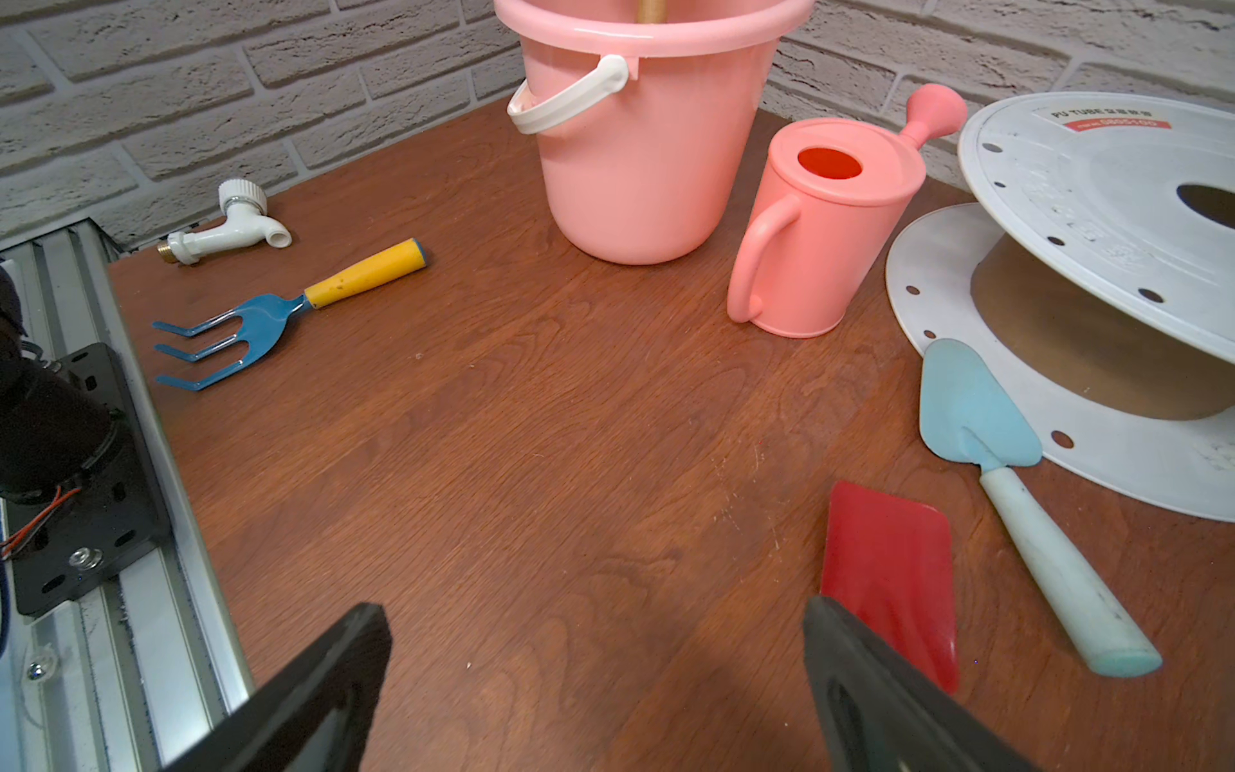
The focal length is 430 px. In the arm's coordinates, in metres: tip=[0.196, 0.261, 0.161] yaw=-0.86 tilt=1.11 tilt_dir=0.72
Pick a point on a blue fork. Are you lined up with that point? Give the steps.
Blue fork: at (264, 314)
Going straight down, the gripper lands at: (606, 686)
Gap right in the picture ≈ -0.288 m
Gap up in the picture ≈ 0.240 m
Picture right, in the arm's axes = (cos(yaw), sin(yaw)) = (cos(-0.86), sin(-0.86)) = (0.652, -0.758)
Picture up, in the arm's axes = (-sin(yaw), cos(yaw)) = (0.758, 0.652)
Move = gap right × picture right + gap up × picture up = -0.288 × (0.652, -0.758) + 0.240 × (0.758, 0.652) = (-0.006, 0.375) m
New position = tip + move = (0.196, 0.261) + (-0.006, 0.375) = (0.190, 0.636) m
Distance to move = √((-0.006)² + 0.375²) = 0.375 m
Lined up (within 0.02 m)? 0.375 ≥ 0.02, so no
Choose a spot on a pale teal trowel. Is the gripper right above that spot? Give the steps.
Pale teal trowel: at (971, 422)
Going straight down, the gripper lands at: (606, 686)
Gap right in the picture ≈ 0.246 m
Gap up in the picture ≈ 0.140 m
Picture right, in the arm's axes = (cos(yaw), sin(yaw)) = (cos(-0.86), sin(-0.86)) = (0.652, -0.758)
Picture up, in the arm's axes = (-sin(yaw), cos(yaw)) = (0.758, 0.652)
Move = gap right × picture right + gap up × picture up = 0.246 × (0.652, -0.758) + 0.140 × (0.758, 0.652) = (0.267, -0.095) m
New position = tip + move = (0.196, 0.261) + (0.267, -0.095) = (0.463, 0.166) m
Distance to move = √(0.267² + (-0.095)²) = 0.283 m
Lined up (within 0.02 m)? 0.283 ≥ 0.02, so no
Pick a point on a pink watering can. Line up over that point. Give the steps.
Pink watering can: at (842, 172)
Going straight down, the gripper lands at: (606, 686)
Gap right in the picture ≈ 0.160 m
Gap up in the picture ≈ 0.264 m
Picture right, in the arm's axes = (cos(yaw), sin(yaw)) = (cos(-0.86), sin(-0.86)) = (0.652, -0.758)
Picture up, in the arm's axes = (-sin(yaw), cos(yaw)) = (0.758, 0.652)
Move = gap right × picture right + gap up × picture up = 0.160 × (0.652, -0.758) + 0.264 × (0.758, 0.652) = (0.304, 0.051) m
New position = tip + move = (0.196, 0.261) + (0.304, 0.051) = (0.500, 0.312) m
Distance to move = √(0.304² + 0.051²) = 0.308 m
Already lined up (within 0.02 m)? 0.308 ≥ 0.02, so no
